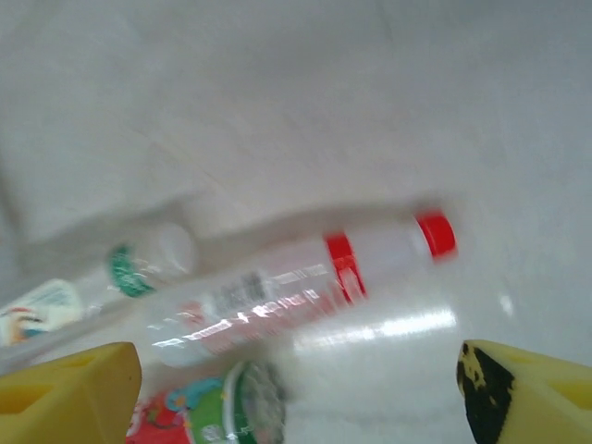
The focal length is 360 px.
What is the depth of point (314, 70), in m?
0.25
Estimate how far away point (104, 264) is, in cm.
25.2
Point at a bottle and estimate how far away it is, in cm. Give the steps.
Position in the image: (299, 282)
Edges: (149, 338), (450, 226)
Span in the image = sqrt((450 - 149)**2 + (338 - 226)**2) = 321 px
Physical span ~ 20.5 cm
Distance = focal length * physical span / span in the image = 360 * 20.5 / 321 = 23.0 cm
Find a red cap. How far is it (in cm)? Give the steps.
Position in the image: (437, 228)
Edges: (429, 212), (447, 253)
Span in the image = sqrt((447 - 429)**2 + (253 - 212)**2) = 45 px
Physical span ~ 2.7 cm
Distance = focal length * physical span / span in the image = 360 * 2.7 / 45 = 21.6 cm
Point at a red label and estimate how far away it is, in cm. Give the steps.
Position in the image: (342, 254)
Edges: (335, 235), (356, 299)
Span in the image = sqrt((356 - 335)**2 + (299 - 235)**2) = 67 px
Physical span ~ 4.2 cm
Distance = focal length * physical span / span in the image = 360 * 4.2 / 67 = 22.6 cm
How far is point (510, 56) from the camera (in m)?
0.23
